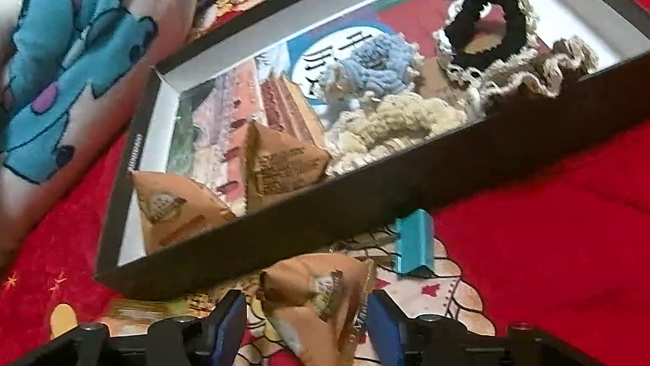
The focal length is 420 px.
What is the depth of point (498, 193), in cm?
17.6
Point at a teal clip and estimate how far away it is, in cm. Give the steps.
Location: (414, 245)
Edge pixels: (414, 211), (414, 276)
Span in pixels = 276 - 211 = 65 px
Actual span ≈ 2.9 cm
Distance from the camera = focal length × actual span / span in pixels = 420 × 2.9 / 65 = 18.7 cm
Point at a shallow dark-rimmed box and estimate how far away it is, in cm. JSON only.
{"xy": [527, 135], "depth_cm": 15.7}
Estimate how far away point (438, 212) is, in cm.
18.6
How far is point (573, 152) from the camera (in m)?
0.17
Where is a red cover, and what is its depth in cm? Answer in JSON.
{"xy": [631, 250], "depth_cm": 13.2}
